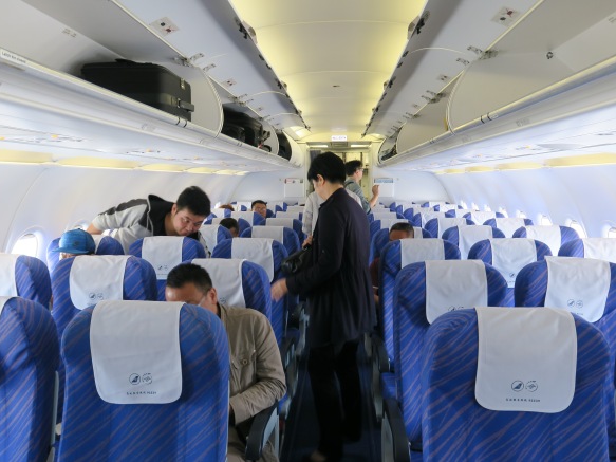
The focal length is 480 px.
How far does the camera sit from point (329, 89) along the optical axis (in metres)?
7.64

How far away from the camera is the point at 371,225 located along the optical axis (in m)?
7.50

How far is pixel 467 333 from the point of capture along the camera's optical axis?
5.11ft

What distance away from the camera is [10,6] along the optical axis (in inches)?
96.3

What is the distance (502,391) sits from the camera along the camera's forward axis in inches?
61.6

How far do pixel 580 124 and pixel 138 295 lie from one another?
9.12ft

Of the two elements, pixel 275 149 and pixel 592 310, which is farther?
pixel 275 149

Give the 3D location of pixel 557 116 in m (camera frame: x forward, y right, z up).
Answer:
(2.66, 1.38, 0.63)

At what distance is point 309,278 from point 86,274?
1342 millimetres

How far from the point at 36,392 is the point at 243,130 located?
612cm

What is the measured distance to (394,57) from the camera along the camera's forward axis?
236 inches

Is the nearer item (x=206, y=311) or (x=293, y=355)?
(x=206, y=311)

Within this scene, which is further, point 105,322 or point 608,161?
point 608,161

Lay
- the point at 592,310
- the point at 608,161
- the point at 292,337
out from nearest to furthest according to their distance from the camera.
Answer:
the point at 592,310 < the point at 292,337 < the point at 608,161

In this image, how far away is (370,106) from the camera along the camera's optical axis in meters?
9.39

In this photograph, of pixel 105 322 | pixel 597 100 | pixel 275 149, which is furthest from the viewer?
pixel 275 149

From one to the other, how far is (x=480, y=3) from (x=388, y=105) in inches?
178

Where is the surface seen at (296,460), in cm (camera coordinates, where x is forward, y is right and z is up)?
(319, -8, -153)

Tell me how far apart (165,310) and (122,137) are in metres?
2.26

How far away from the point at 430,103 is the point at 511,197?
449 cm

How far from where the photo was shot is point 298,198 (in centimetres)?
1733

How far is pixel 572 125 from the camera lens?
9.45 ft

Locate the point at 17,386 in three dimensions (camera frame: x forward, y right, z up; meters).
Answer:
(1.77, -1.08, -0.58)
